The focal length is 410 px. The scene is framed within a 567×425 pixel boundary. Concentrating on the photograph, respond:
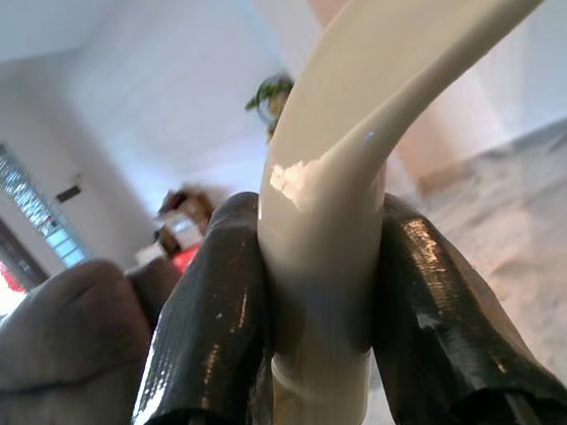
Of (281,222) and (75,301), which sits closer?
(281,222)

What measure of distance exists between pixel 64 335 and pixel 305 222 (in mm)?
883

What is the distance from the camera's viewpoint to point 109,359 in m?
0.79

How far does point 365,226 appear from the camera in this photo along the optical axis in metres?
0.06

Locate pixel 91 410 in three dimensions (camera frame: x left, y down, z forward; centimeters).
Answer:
(37.8, 39.0, 79.6)

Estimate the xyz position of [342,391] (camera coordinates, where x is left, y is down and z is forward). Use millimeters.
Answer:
(-12, 36, 83)

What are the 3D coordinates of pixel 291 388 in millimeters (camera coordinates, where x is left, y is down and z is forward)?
(-2, 36, 83)

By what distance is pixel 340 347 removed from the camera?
0.246 feet

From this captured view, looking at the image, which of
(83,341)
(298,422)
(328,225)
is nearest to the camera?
(328,225)

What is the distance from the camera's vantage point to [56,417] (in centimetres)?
86.4

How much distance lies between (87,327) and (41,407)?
1.031 feet

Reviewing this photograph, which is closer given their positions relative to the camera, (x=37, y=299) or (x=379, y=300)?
(x=379, y=300)

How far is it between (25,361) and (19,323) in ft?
0.28

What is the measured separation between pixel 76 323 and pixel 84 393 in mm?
147

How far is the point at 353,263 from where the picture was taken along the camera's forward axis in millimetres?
64

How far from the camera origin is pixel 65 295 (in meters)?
0.80

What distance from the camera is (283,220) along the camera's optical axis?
0.07m

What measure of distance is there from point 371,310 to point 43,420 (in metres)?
1.09

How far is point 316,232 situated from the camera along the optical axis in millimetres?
62

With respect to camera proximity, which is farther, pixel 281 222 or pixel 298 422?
pixel 298 422

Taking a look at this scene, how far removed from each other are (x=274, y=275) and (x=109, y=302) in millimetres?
837

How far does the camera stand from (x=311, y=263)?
0.07m

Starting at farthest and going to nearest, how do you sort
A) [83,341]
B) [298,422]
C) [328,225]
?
[83,341] → [298,422] → [328,225]
